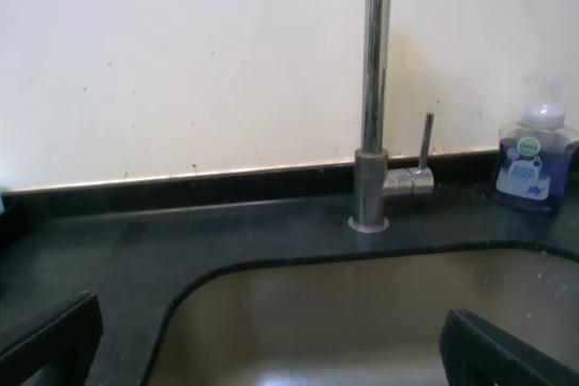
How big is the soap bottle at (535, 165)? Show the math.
Physical size ≈ 12.7 cm
Endpoints: (530, 209), (544, 103)
Apparent size = √((544 - 530)² + (209 - 103)²) = 107 px
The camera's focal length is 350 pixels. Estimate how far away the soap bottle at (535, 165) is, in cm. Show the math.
Depth = focal length × physical size / apparent size = 350 × 12.7 / 107 = 41.5 cm
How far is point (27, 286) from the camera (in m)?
0.391
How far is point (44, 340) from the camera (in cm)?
7.4
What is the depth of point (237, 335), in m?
0.333
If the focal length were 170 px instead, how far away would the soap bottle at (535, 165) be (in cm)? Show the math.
Depth = focal length × physical size / apparent size = 170 × 12.7 / 107 = 20.2 cm
